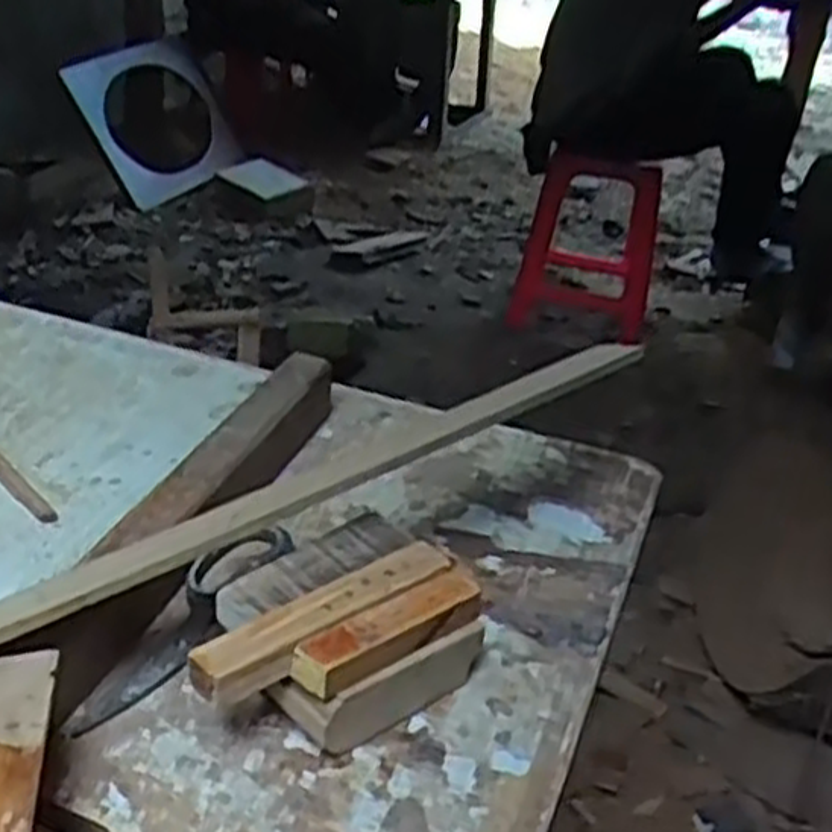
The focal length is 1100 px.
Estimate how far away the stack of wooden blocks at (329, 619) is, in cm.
55.5
